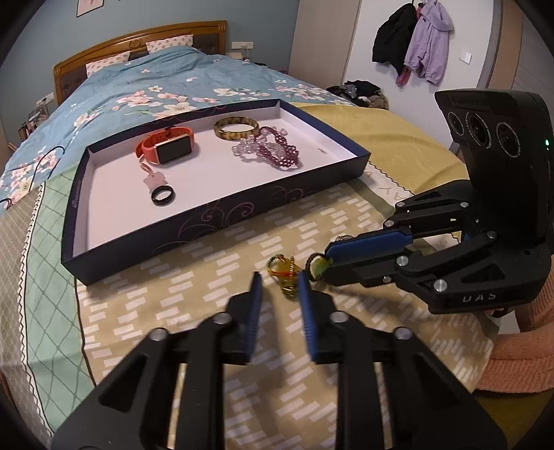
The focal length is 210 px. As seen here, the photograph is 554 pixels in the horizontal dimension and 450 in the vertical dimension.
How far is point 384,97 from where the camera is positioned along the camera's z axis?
136.5 centimetres

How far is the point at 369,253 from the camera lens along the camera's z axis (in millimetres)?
118

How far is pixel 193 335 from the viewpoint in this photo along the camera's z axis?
0.067 meters

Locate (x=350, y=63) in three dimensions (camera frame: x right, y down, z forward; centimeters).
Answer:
(66.6, -148.5, 149.5)

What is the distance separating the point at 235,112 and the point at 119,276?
261 millimetres

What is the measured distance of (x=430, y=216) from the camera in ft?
0.393

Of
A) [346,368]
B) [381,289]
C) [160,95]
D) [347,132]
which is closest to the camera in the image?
[346,368]

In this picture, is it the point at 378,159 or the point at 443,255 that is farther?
the point at 378,159

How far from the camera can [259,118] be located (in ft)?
0.987

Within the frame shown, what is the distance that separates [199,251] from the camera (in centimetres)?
14.4

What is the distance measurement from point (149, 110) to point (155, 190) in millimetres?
430

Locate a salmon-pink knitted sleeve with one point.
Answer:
(519, 360)

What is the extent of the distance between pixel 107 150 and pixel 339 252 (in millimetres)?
288

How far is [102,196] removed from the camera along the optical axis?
0.533 ft

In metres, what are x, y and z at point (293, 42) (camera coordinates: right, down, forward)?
(0.176, -2.175, 1.867)

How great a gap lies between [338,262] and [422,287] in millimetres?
54

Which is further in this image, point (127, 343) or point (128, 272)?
point (128, 272)

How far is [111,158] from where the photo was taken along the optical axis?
7.91 inches
